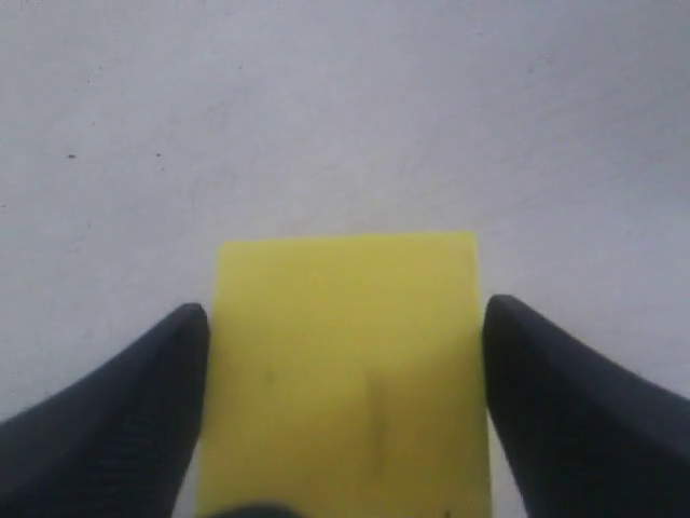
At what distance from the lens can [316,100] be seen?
20.8cm

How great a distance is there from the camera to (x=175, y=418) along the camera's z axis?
3.29 inches

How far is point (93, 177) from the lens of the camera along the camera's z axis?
0.218 metres

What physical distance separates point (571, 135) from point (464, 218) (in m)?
0.047

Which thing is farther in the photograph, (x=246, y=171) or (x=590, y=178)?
(x=246, y=171)

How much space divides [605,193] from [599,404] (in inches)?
4.63

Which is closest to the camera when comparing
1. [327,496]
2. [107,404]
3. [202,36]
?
[107,404]

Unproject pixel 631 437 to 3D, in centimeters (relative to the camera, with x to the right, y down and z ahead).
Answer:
(3.8, 2.6, 6.8)

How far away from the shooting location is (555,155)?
0.590ft

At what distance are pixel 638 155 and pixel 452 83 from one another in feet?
0.225

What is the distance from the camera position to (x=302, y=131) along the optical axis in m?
0.204

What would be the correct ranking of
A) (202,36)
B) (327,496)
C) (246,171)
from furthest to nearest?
1. (202,36)
2. (246,171)
3. (327,496)

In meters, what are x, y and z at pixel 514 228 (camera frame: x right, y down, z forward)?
(0.060, -0.002, 0.175)

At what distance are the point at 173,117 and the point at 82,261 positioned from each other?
69mm

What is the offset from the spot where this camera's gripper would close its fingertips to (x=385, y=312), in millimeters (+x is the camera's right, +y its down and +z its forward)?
(11, -12, -10)

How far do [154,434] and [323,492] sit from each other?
0.043 metres

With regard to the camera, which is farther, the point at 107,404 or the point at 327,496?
the point at 327,496

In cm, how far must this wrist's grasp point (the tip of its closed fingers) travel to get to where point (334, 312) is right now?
1.4

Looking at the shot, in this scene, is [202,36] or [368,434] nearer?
[368,434]

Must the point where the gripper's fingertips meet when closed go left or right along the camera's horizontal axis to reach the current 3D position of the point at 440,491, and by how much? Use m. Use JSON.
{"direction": "right", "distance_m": 0.019}

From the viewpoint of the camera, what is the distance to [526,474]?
75 millimetres

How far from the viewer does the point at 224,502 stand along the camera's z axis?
10.3 cm

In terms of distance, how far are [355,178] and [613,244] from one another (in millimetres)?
89

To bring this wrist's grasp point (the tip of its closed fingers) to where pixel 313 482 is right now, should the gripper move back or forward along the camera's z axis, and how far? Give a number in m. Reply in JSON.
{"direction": "back", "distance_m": 0.019}

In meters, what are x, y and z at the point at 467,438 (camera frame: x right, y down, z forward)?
(0.025, 0.039, 0.102)

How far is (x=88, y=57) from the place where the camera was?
9.44 inches

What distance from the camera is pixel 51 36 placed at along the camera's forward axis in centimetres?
24.9
